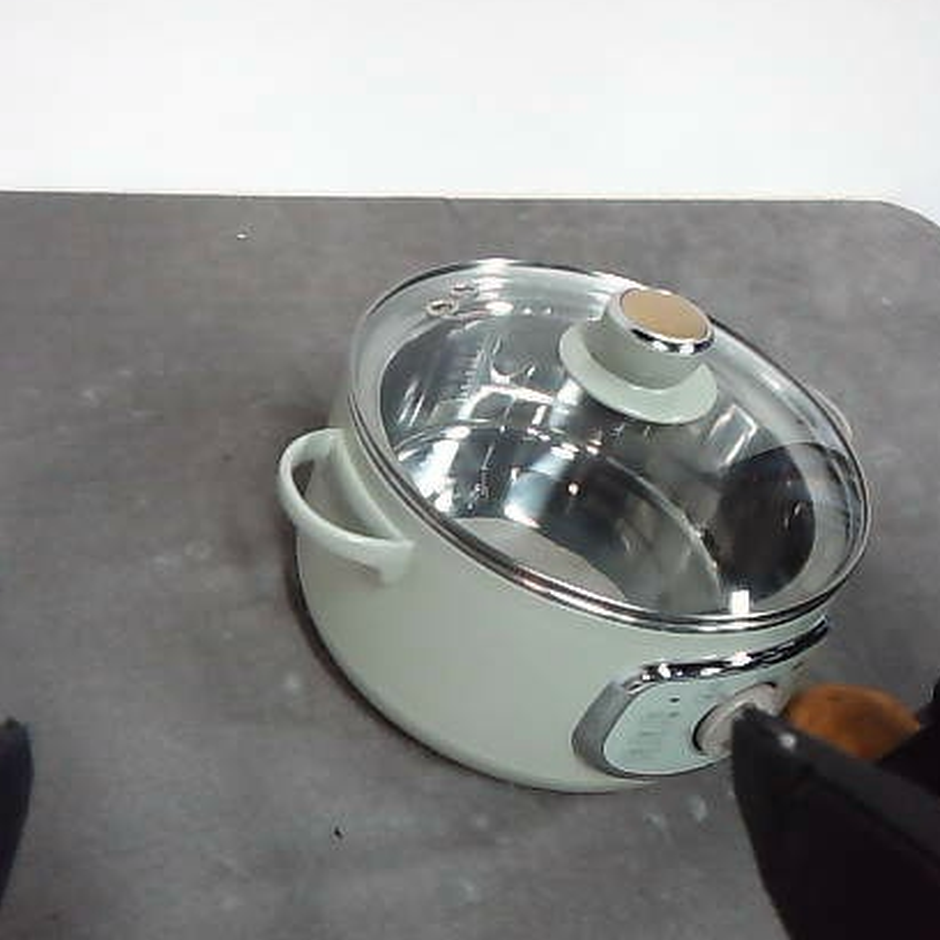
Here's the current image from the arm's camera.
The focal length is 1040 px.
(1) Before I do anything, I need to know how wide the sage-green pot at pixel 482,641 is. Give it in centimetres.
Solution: 21.5
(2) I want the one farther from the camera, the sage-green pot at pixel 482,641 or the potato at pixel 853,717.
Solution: potato
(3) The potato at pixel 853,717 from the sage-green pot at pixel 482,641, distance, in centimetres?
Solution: 21.4
